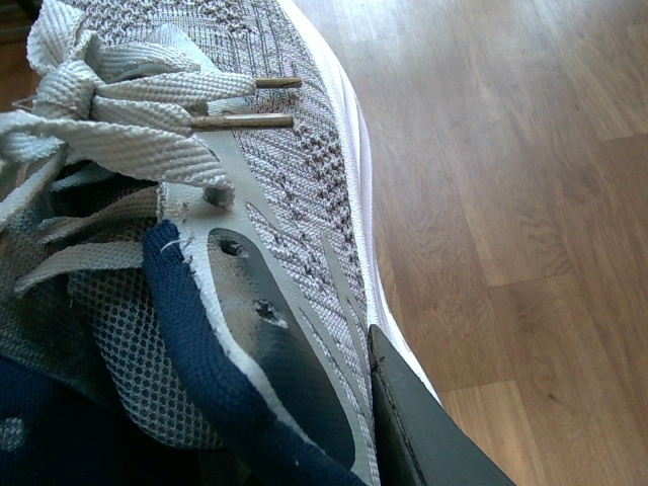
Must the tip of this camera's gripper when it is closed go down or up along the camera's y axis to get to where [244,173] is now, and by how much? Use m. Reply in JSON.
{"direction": "up", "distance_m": 0.038}

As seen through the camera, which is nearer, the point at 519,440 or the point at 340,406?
the point at 340,406

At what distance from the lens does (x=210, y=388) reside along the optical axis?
60 millimetres

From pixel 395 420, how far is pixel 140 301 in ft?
0.184

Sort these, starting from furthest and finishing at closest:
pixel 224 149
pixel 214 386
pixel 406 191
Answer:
pixel 406 191
pixel 224 149
pixel 214 386

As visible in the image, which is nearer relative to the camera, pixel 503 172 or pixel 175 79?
pixel 175 79

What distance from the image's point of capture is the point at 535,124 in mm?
608

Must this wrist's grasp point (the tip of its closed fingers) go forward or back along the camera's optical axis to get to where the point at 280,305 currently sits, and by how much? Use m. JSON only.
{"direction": "back", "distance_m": 0.031}

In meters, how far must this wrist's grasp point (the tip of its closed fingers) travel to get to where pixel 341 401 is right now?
0.031

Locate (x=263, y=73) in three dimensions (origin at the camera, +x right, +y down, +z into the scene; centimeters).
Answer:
(-1.7, -4.9, 11.4)

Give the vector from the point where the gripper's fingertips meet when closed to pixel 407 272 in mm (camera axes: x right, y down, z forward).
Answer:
(102, 11, 434)

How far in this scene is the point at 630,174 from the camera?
56.7cm

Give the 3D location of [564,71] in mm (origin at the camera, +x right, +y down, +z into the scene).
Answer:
(387, -284, 644)

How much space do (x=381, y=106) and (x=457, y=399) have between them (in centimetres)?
44.0

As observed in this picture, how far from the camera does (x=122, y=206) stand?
85mm

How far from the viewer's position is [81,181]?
0.305 feet

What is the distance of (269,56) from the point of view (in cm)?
11.8

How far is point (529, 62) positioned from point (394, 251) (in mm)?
409

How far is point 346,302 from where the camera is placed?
0.086m

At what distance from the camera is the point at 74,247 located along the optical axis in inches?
3.37

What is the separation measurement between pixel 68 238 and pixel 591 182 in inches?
25.69

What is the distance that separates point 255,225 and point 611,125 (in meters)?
0.705

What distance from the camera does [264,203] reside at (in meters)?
0.086

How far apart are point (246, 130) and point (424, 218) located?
492 millimetres

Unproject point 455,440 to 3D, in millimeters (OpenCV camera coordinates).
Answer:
(21, 31, 65)

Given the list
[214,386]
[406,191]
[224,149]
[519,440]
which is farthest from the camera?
[406,191]
